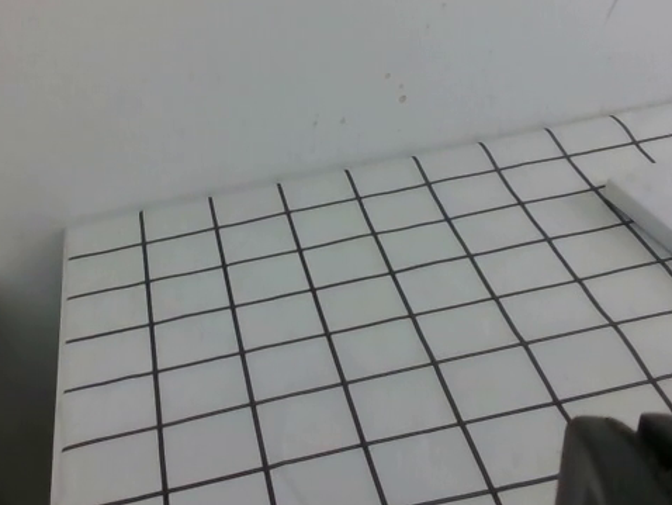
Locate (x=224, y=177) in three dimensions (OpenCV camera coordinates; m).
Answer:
(-0.080, -0.054, 0.605)

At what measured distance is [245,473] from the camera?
419 mm

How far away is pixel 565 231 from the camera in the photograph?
1.821ft

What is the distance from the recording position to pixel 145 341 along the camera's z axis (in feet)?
1.64

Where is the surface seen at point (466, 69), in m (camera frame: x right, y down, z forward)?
(0.090, -0.127, 0.600)

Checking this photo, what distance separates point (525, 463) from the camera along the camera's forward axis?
41.4 centimetres

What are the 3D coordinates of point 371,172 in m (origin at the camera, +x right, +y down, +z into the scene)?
(0.026, -0.059, 0.626)

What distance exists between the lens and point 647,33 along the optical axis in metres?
0.62

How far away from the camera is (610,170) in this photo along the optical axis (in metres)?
0.61

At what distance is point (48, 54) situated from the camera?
0.51 metres

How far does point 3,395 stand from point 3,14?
1.070ft

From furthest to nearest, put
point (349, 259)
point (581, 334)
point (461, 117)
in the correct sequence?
point (461, 117) > point (349, 259) > point (581, 334)

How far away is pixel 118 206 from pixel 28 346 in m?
0.15

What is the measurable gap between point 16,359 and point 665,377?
46.9cm

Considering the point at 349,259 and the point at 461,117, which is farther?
the point at 461,117

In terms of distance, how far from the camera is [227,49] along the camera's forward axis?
21.33 inches

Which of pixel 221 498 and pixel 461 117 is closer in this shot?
pixel 221 498

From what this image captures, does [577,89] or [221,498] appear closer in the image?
[221,498]

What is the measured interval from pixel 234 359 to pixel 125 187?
17.4cm

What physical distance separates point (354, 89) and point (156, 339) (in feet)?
0.72

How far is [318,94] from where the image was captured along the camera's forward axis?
58.2 cm

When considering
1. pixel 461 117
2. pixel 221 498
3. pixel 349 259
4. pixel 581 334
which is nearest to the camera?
pixel 221 498

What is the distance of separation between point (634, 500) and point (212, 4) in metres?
0.48
